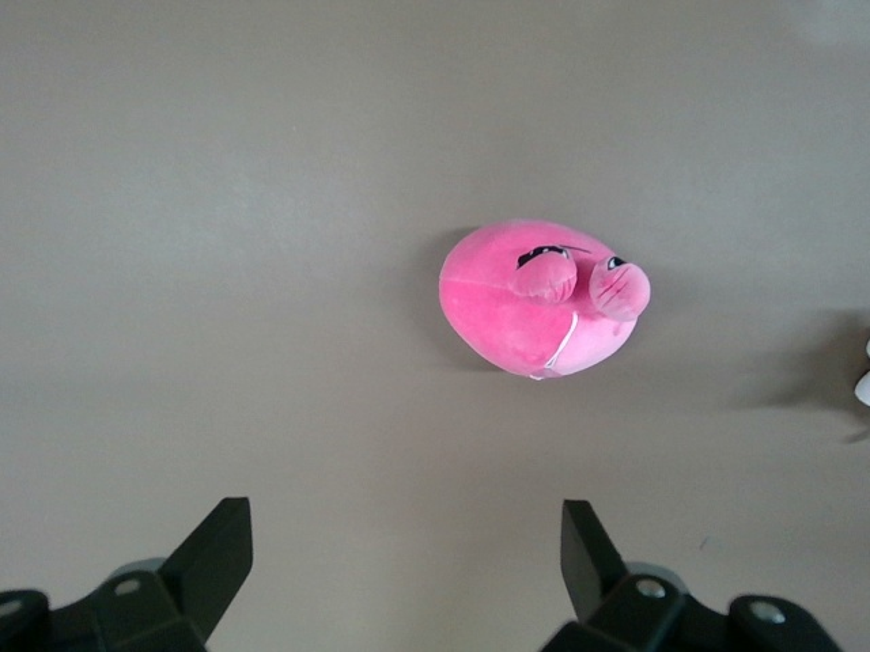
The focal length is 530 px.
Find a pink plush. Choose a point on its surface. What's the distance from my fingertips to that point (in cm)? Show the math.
Where the fingertips would meet: pixel (406, 530), depth ≈ 16.4 cm
Pink plush: pixel (538, 298), depth ≈ 39.8 cm
Forward = object depth - fingertip depth = 39.8 - 16.4 = 23.4 cm
Right of the fingertips ≈ 8.6 cm
Down from the fingertips ≈ -8.8 cm
Total distance = √(forward² + right² + down²) = √(23.4² + 8.6² + (-8.8)²) = 26.4 cm
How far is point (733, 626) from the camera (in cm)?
9.6
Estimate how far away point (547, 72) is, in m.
0.553
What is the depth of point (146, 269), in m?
0.575
